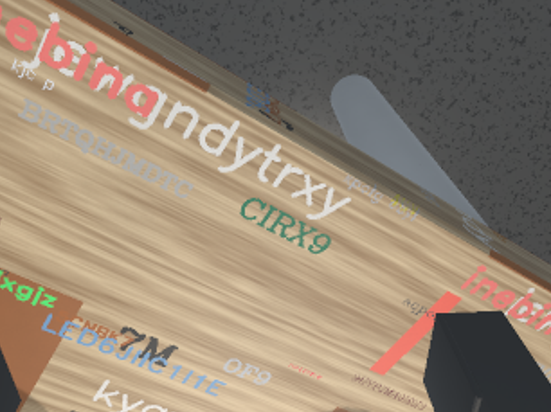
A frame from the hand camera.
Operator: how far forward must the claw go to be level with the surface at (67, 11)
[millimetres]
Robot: approximately 64 mm
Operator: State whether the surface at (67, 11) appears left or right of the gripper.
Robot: left
